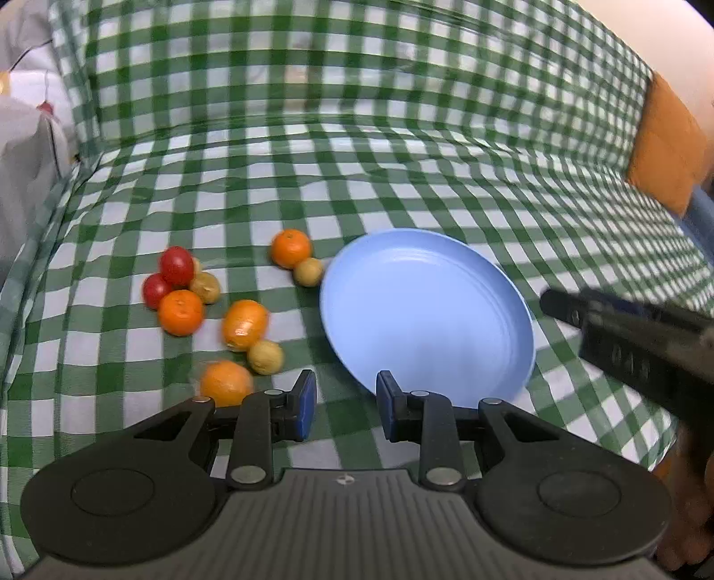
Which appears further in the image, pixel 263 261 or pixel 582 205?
pixel 582 205

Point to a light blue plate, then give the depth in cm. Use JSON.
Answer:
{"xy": [429, 312], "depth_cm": 30.4}

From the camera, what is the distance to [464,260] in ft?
1.120

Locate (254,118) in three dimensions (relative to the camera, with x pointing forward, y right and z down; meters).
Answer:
(0.469, -0.153, -0.292)

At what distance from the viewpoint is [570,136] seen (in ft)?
2.039

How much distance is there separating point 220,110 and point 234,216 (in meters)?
0.241

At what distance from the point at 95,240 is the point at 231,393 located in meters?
0.251

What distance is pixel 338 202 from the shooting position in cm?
38.5

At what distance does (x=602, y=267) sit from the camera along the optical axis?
411 mm

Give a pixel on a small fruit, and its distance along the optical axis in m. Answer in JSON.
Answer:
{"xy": [308, 271], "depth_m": 0.299}

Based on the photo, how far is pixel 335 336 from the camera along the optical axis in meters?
0.255

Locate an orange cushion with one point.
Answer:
(665,147)

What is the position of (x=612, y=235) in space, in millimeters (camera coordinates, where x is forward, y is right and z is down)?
(500, 530, -124)

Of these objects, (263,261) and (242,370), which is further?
(263,261)

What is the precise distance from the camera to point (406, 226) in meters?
0.374

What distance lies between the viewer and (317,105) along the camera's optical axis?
488mm

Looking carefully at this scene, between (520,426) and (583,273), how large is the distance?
44.2 cm

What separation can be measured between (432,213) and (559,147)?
0.553 meters

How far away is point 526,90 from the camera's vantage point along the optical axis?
53.1 cm
